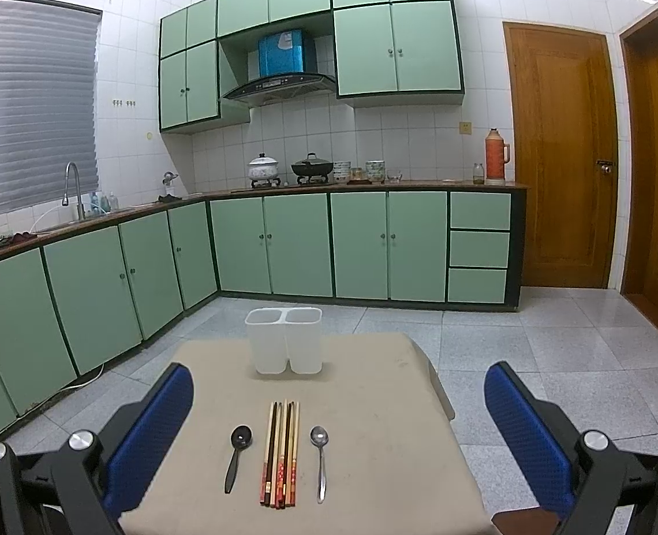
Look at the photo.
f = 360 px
1. How far away from the viewer does the black spoon at [236, 457] sit in centimetres? Tell me briefly.
Around 48 cm.
2. How far away from the viewer does the metal spoon at [320, 460] sit in centimetres? Tell me briefly.
Around 48 cm.
3. How far away from the viewer does the white two-compartment utensil holder at [284, 340] sit in centimetres? Tell me briefly.
Around 70 cm.
4. How far away from the viewer does the beige cloth at [367, 468] sit in centimetres? Tell me briefly.
Around 46 cm.
5. How far away from the viewer does the point at [150, 319] sit in centimetres? Tell me briefly.
Around 194 cm.
6. How far away from the viewer does the point at [169, 215] sit in centimetres? Tell me briefly.
Around 212 cm.
7. I'd like the distance from the camera to the point at [359, 199]. In centimetres, please. Answer in a sentence.
The depth is 213 cm.
